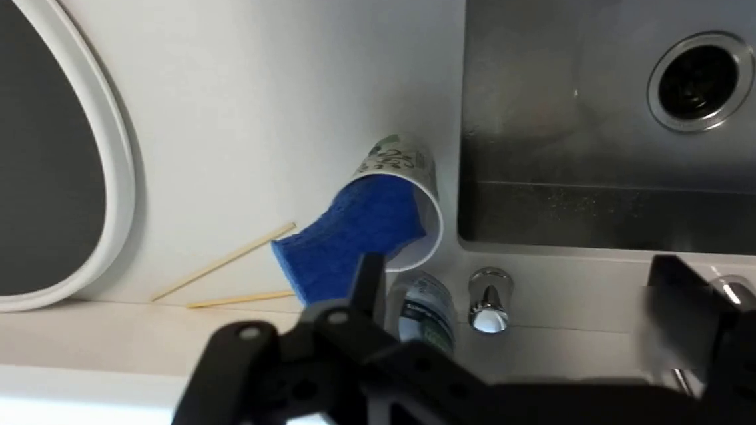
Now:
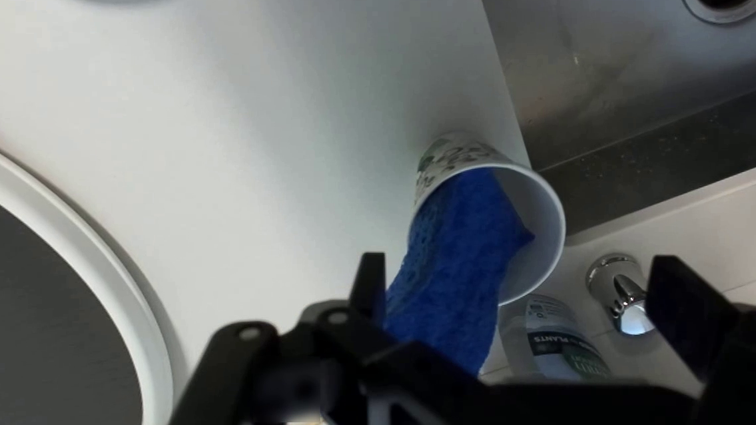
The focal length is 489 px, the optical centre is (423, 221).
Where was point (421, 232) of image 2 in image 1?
[339, 202]
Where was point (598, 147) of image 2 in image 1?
[538, 182]
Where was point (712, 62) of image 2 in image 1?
[650, 153]
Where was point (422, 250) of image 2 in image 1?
[335, 214]
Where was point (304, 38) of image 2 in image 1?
[322, 20]
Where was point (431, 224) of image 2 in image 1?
[348, 199]
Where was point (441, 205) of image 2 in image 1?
[360, 190]
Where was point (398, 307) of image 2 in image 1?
[301, 245]
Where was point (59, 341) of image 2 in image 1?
[52, 165]
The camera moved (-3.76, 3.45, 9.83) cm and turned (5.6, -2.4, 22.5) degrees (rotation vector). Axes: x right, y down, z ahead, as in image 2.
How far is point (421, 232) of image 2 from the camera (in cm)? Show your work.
Same point in image 1: (339, 202)
Lens distortion: small
With the camera's turn undone = (339, 202) rotated by (-5.6, 2.4, -22.5) degrees = (368, 278)
Parallax in x = 368 - 421 = -53 px
Pixels from centre = 368 - 423 = -55 px
Depth = (focal length · move right - pixels from centre · move ahead) / parallax = (489 · (-3.76) - (-55) · 9.83) / (-53) = (-1838.64 - (-540.65)) / (-53) = -1297.99 / (-53) = 24.5 cm
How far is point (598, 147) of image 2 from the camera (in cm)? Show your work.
Same point in image 1: (538, 182)
Lens distortion: small
With the camera's turn undone = (538, 182) rotated by (-5.6, 2.4, -22.5) degrees = (544, 183)
Parallax in x = 544 - 598 = -54 px
Pixels from centre = 544 - 423 = 121 px
Depth = (focal length · move right - pixels from centre · move ahead) / parallax = (489 · (-3.76) - 121 · 9.83) / (-54) = (-1838.64 - 1189.43) / (-54) = -3028.07 / (-54) = 56.1 cm
